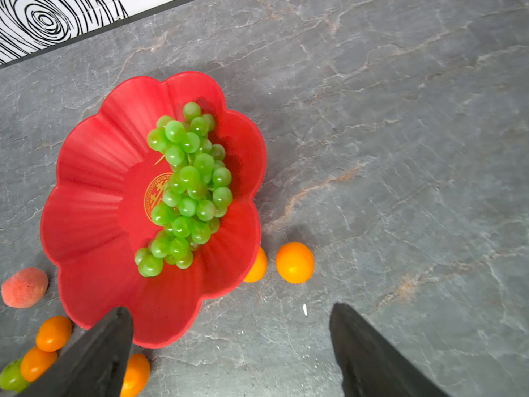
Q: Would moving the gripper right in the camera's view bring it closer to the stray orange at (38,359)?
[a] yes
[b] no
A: [b] no
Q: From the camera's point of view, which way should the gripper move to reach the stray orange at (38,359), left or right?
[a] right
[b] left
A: [b] left
